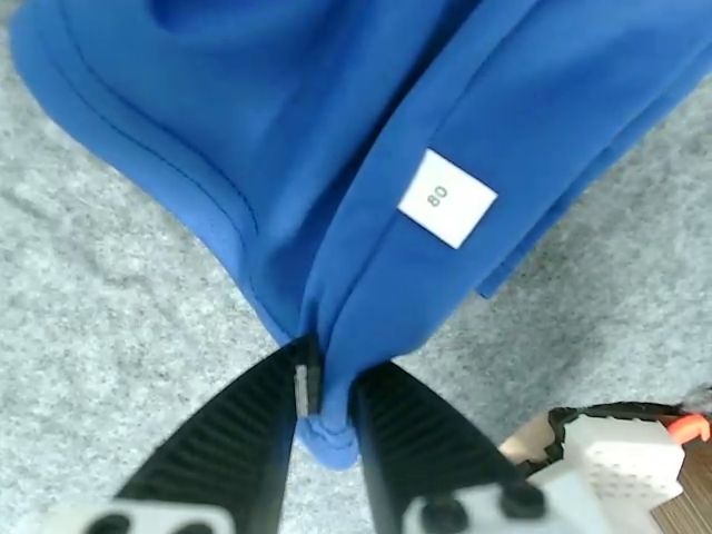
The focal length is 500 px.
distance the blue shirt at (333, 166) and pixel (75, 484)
Just about 16.3 cm.

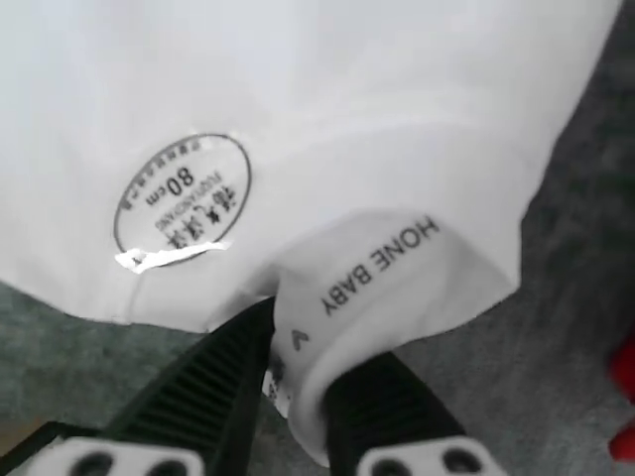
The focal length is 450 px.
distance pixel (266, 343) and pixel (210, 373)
Just about 1.8 cm.

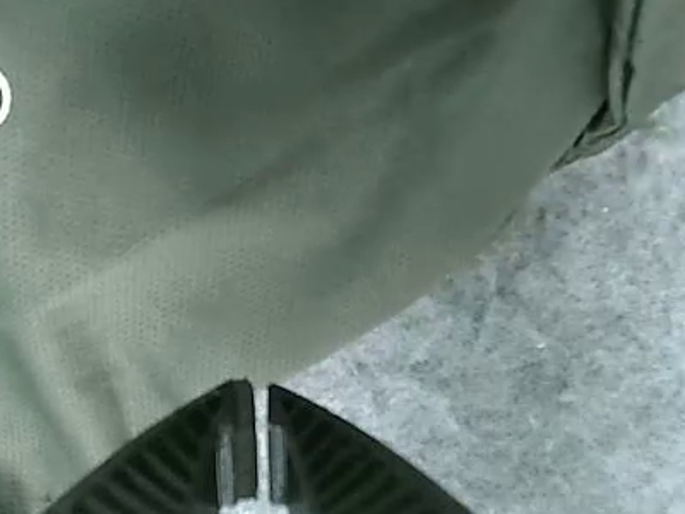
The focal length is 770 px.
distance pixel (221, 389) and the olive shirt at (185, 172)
Just about 5.3 cm.

